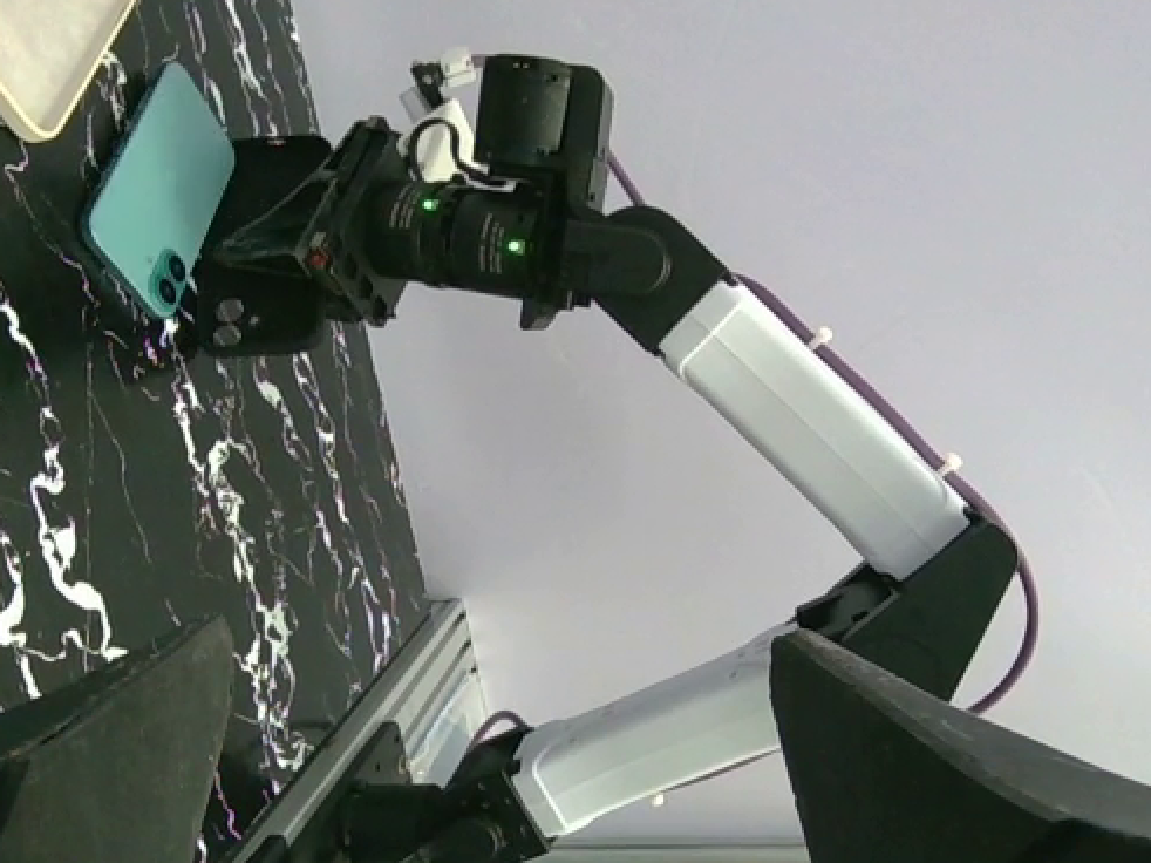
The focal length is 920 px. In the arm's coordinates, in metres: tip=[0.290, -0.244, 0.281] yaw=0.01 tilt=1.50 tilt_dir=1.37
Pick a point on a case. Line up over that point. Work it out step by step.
Case: pixel (26, 24)
Spot straight below the gripper: left of the picture
Error right in the picture ≈ 0.050 m
Error up in the picture ≈ 0.352 m
Picture right, in the arm's axes = (cos(yaw), sin(yaw)) = (cos(0.01), sin(0.01)) = (1.000, 0.010)
Picture up, in the arm's axes = (-sin(yaw), cos(yaw)) = (-0.010, 1.000)
Move = error right * picture right + error up * picture up = 0.050 * (1.000, 0.010) + 0.352 * (-0.010, 1.000) = (0.046, 0.352) m
Goal = tip + move = (0.290, -0.244) + (0.046, 0.352) = (0.336, 0.108) m
Distance to move = sqrt(0.046^2 + 0.352^2) = 0.355 m
Lined up before the move (within 0.02 m)? 0.355 >= 0.02, so no
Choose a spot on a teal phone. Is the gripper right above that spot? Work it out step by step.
Teal phone: pixel (146, 223)
Spot straight below the gripper: left of the picture
Error right in the picture ≈ 0.146 m
Error up in the picture ≈ 0.318 m
Picture right, in the arm's axes = (cos(yaw), sin(yaw)) = (cos(0.01), sin(0.01)) = (1.000, 0.010)
Picture up, in the arm's axes = (-sin(yaw), cos(yaw)) = (-0.010, 1.000)
Move = error right * picture right + error up * picture up = 0.146 * (1.000, 0.010) + 0.318 * (-0.010, 1.000) = (0.143, 0.319) m
Goal = tip + move = (0.290, -0.244) + (0.143, 0.319) = (0.433, 0.075) m
Distance to move = sqrt(0.143^2 + 0.319^2) = 0.350 m
Lined up (within 0.02 m)? 0.350 >= 0.02, so no
